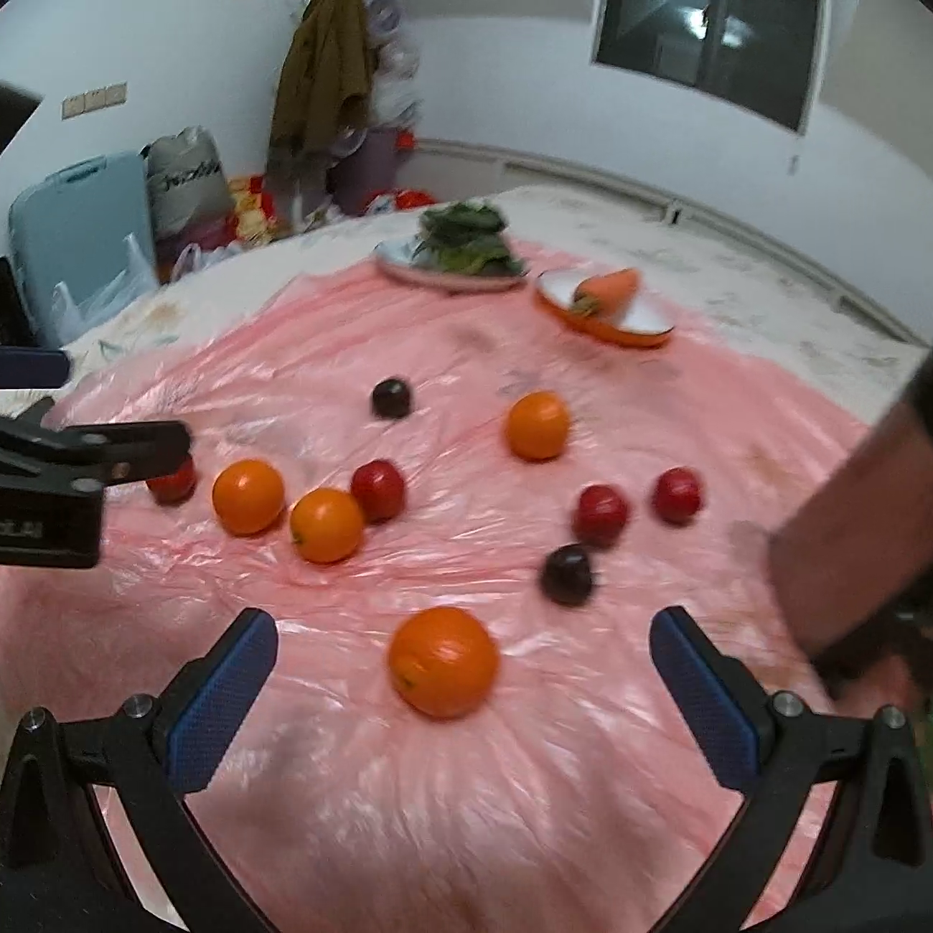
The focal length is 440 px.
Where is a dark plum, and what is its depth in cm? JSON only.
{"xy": [567, 573], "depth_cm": 20.0}
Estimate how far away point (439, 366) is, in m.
0.329
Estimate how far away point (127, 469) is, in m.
0.097
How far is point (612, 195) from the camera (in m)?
1.544
